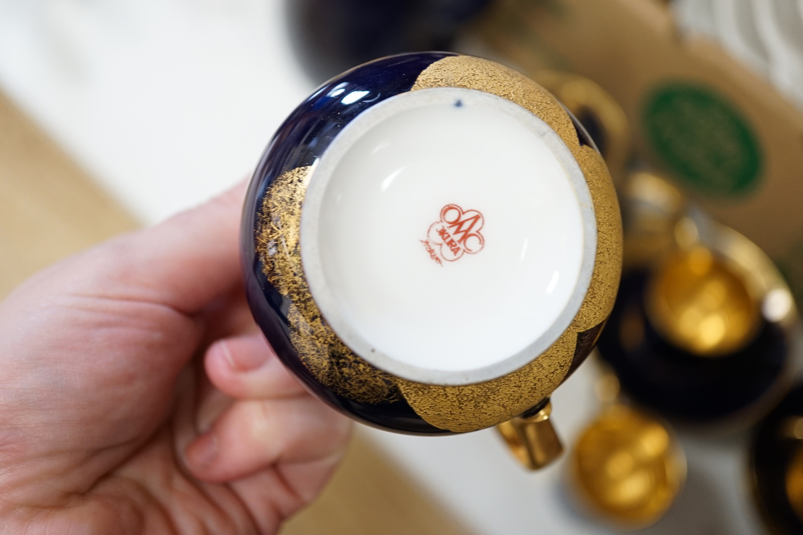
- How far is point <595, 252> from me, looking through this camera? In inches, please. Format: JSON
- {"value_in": 7.4}
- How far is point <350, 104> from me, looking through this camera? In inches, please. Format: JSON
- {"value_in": 7.4}
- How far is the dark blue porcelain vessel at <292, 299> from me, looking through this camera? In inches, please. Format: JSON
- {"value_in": 7.3}
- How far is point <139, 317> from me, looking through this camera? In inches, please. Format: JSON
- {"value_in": 10.0}
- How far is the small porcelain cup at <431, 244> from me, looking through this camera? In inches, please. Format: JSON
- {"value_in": 7.4}
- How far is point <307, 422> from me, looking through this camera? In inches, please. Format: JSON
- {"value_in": 10.8}
